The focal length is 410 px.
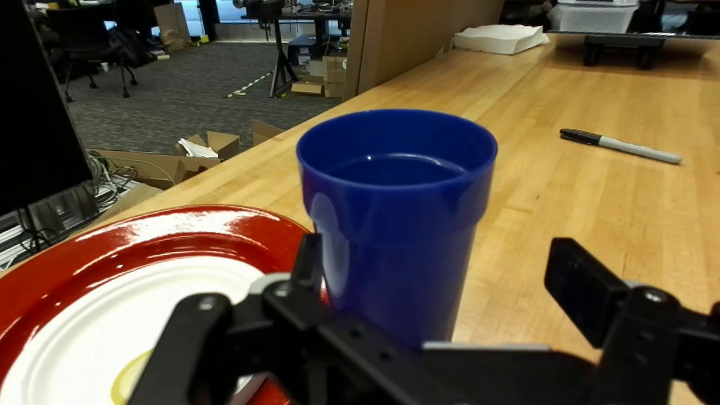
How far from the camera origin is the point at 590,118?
2.086ft

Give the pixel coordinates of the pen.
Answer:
[619,146]

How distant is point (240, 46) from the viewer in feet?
20.722

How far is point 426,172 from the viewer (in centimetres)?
21.3

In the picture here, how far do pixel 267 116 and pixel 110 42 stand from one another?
2.346 metres

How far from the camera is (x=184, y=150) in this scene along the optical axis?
8.797 feet

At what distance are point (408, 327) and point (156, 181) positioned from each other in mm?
2649

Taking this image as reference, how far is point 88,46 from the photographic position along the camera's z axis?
4.247 meters

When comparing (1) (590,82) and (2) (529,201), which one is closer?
(2) (529,201)

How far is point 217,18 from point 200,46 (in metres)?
0.559

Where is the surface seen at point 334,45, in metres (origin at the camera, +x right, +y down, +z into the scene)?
(-0.289, -1.770, 4.660)

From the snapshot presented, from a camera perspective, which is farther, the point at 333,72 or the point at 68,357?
the point at 333,72

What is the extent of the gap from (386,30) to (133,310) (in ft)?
2.331

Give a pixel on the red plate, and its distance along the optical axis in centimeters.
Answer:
(275,231), 34.6 centimeters

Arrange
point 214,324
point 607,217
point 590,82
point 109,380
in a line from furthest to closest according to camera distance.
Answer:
point 590,82
point 607,217
point 109,380
point 214,324

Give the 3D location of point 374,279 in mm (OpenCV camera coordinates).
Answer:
(6, 33, 176)

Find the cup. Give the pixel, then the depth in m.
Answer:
[399,253], 0.165 m

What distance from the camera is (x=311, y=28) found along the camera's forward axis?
4.917m

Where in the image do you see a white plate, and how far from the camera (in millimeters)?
(141,292), 297 millimeters

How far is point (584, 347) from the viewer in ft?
0.879

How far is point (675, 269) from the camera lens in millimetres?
328
